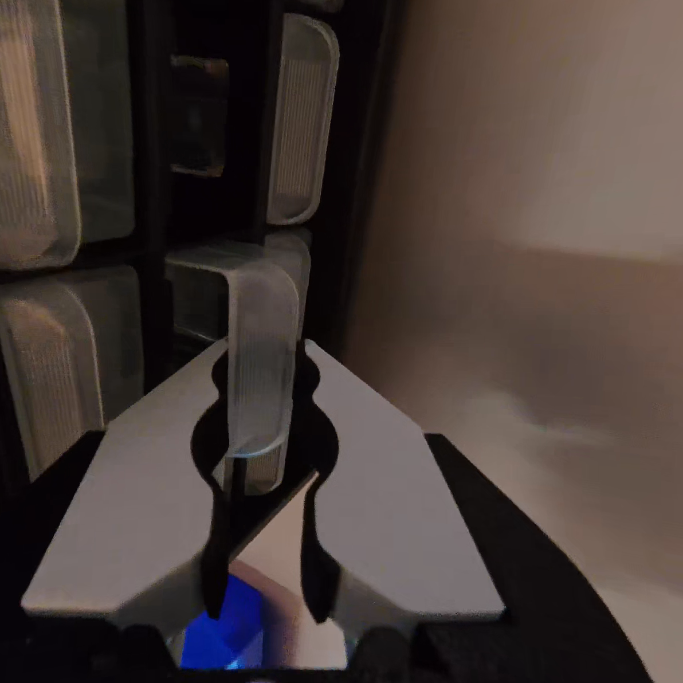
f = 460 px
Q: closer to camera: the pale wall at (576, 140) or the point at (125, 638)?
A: the point at (125, 638)
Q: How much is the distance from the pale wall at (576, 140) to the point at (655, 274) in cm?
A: ~5.0 cm
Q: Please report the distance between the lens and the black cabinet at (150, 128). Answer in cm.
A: ~10.2 cm
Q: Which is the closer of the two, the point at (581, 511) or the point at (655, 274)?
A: the point at (655, 274)
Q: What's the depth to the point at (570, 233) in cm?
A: ~17.8 cm
